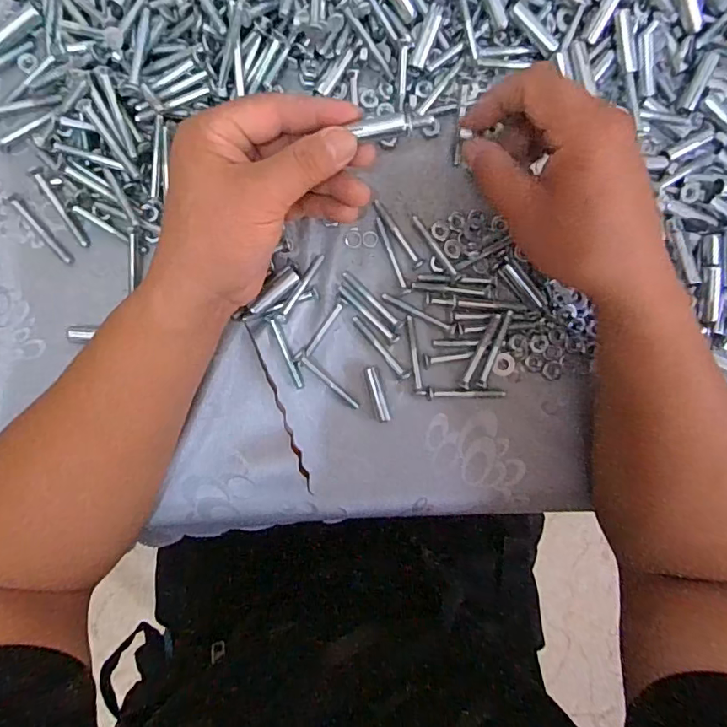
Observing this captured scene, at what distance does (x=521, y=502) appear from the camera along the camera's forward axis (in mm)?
367

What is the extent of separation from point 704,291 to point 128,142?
15.73 inches

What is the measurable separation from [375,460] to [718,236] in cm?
28.5

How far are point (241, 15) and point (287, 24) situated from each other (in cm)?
3.3

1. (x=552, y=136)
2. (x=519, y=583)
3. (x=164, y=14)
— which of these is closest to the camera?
(x=552, y=136)

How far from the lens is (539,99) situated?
0.840ft

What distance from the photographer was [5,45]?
0.330 metres

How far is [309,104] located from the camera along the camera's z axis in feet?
0.873

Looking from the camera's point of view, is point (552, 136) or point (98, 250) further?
point (98, 250)

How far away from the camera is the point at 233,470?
348 millimetres

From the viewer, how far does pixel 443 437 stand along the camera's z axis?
0.363 metres

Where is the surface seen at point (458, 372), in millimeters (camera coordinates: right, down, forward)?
(67, 6, 355)

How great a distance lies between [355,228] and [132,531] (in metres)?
0.248

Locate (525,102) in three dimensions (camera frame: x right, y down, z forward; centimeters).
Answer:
(8.3, -13.4, 26.0)

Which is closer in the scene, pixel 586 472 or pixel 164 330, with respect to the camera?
pixel 164 330

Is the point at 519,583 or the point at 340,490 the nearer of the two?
the point at 340,490

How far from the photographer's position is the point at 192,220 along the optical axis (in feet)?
0.825

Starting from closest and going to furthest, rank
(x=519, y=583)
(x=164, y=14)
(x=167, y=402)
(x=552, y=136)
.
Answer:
(x=552, y=136)
(x=167, y=402)
(x=164, y=14)
(x=519, y=583)

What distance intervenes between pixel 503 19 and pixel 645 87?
0.113 metres

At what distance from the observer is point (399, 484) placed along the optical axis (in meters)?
0.361

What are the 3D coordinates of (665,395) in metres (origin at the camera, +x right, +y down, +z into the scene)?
(0.174, 0.019, 0.293)

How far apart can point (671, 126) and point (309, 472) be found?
35.9 cm

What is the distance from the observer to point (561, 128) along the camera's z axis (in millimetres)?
253
